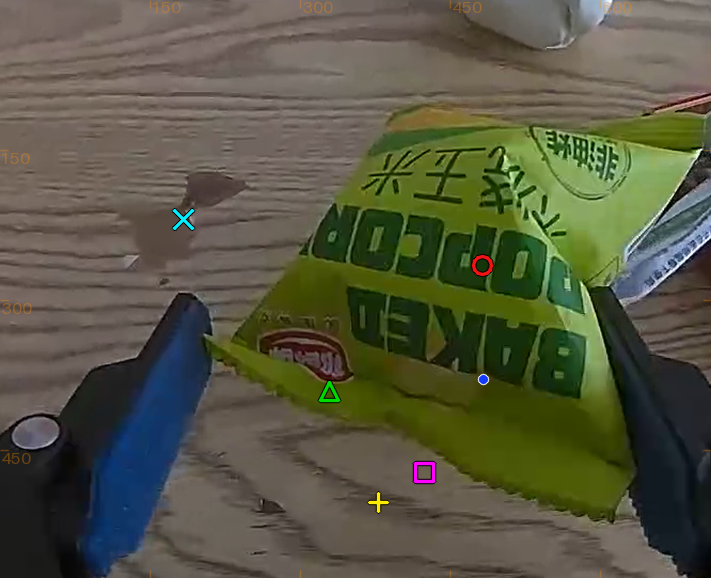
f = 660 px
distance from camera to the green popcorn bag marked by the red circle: 9.2 cm
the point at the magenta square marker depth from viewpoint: 16.7 cm
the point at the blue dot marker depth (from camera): 9.1 cm
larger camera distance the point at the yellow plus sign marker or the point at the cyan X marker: the point at the cyan X marker
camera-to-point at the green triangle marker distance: 9.5 cm
